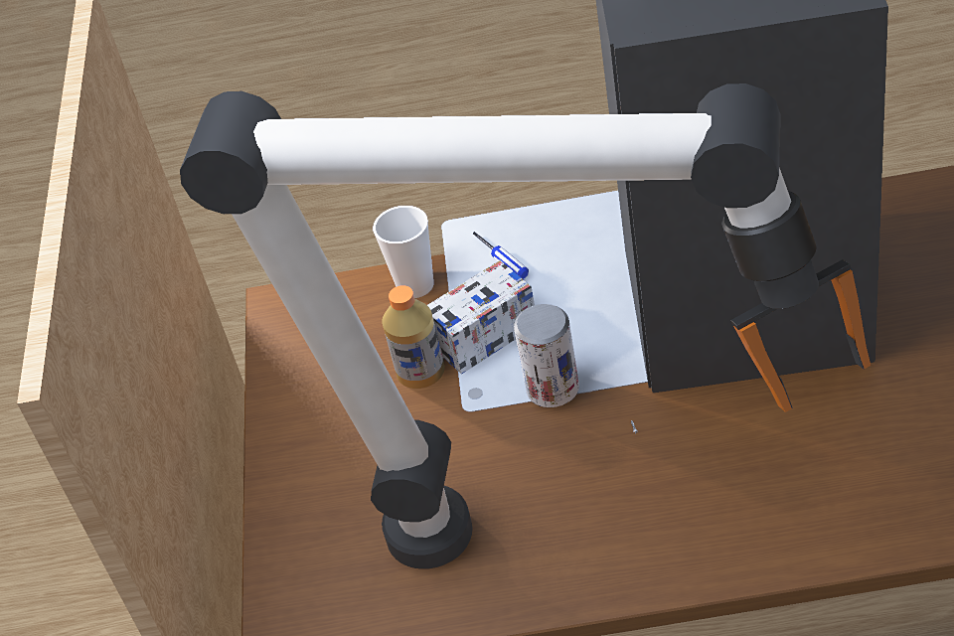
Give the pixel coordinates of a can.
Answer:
(547, 355)

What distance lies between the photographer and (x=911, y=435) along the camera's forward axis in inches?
73.77

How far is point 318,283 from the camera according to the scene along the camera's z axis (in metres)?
1.568

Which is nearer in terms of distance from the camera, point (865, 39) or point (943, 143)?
point (865, 39)

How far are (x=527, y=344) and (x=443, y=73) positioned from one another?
203.6cm

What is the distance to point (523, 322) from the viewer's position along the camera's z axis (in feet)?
6.303

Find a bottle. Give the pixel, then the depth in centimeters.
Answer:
(412, 340), 197.9 centimeters

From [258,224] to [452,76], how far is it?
2380 mm

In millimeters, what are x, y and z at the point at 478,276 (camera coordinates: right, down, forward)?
(2, -52, 2059)

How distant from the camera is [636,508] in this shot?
186.1 centimetres

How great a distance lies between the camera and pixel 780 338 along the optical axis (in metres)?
1.919

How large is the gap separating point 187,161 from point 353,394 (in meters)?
0.338

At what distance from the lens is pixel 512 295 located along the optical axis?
79.77 inches

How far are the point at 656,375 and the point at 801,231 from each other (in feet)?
1.635

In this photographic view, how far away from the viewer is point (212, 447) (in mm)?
2081

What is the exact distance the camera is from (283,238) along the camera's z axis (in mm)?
1521

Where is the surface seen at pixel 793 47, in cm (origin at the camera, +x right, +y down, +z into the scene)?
(31.6, -27.0, 161.8)

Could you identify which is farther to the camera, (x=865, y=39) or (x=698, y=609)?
(x=698, y=609)

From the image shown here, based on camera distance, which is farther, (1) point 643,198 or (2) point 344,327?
(1) point 643,198
